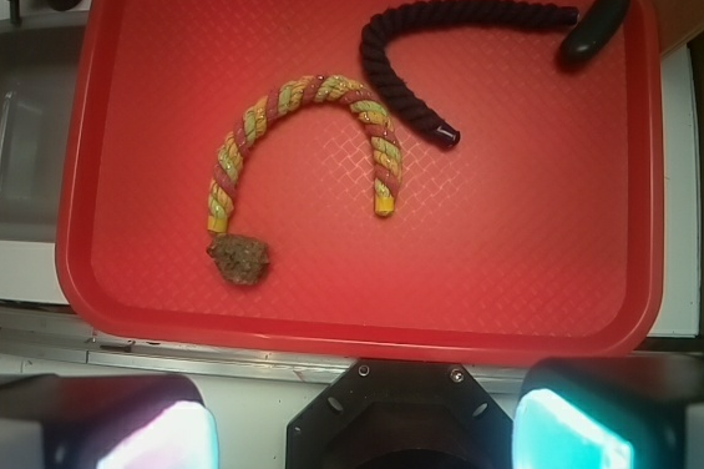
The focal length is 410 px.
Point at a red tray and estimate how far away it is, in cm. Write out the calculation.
Position in the image: (533, 265)
Endpoints: (67, 152), (662, 152)
Apparent span = 662 − 67 = 595 px
Actual span ≈ 41.3 cm
Depth = focal length × actual span / apparent span = 410 × 41.3 / 595 = 28.5 cm
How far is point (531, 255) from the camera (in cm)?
27.5
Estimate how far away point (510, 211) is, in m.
0.277
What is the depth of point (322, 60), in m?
0.289
